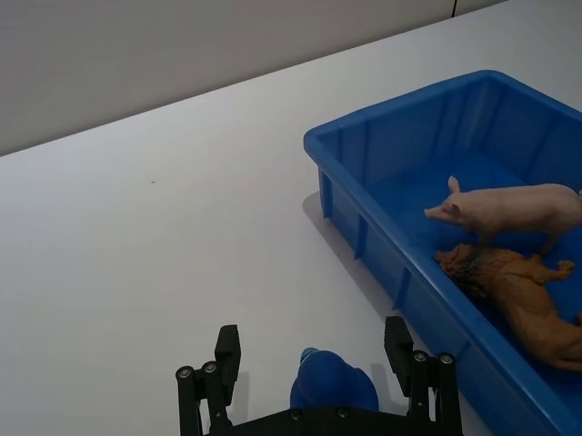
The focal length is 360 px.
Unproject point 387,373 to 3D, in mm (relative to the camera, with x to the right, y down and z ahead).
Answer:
(54, 92, 204)

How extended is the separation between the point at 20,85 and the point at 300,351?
0.37m

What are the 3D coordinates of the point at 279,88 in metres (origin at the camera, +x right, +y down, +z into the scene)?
(-0.015, -0.148, 0.425)

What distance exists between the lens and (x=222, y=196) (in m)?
0.31

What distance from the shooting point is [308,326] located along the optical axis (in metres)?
0.23

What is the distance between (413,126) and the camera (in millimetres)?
274

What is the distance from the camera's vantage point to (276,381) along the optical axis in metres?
0.21

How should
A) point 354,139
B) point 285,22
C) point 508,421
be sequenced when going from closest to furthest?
point 508,421, point 354,139, point 285,22

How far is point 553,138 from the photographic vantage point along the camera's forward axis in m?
0.25

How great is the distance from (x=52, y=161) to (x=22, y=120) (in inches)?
2.50

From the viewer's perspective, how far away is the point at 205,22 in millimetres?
392

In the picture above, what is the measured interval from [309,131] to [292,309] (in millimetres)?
118

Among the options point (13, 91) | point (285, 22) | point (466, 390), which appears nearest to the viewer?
point (466, 390)

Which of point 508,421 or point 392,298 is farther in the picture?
point 392,298

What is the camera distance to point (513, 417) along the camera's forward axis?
0.503 ft

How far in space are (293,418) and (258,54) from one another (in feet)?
1.39

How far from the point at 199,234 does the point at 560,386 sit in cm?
24.4

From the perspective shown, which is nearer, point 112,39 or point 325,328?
point 325,328

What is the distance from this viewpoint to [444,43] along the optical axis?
47.5 centimetres

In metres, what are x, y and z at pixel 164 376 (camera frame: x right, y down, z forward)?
(-0.076, 0.096, 0.210)

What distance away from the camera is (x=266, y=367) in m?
0.21

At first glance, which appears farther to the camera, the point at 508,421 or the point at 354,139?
the point at 354,139

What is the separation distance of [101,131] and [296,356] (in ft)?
1.06
